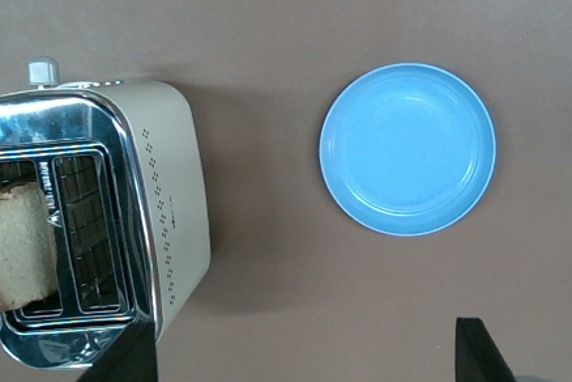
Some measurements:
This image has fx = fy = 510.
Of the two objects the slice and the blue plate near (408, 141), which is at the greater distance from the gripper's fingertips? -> blue plate
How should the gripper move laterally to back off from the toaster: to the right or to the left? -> right
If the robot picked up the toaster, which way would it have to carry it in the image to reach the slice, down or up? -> down
